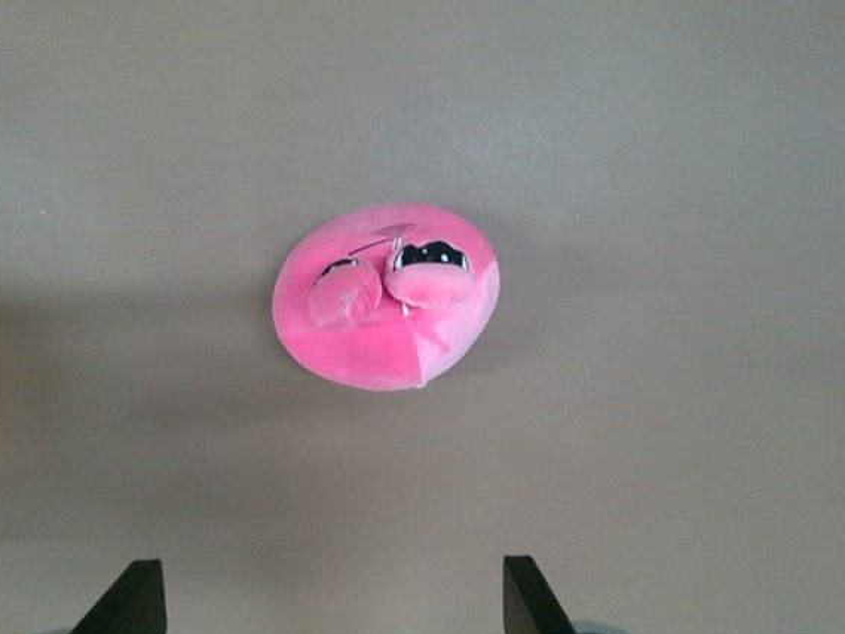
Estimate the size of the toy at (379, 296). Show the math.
Actual size ~ 17.6 cm
Edge pixels: (273, 296), (496, 296)
Apparent size = 496 - 273 = 223 px
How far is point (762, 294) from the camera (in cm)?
53.7
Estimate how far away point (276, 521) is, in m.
0.613
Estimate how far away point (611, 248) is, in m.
0.530
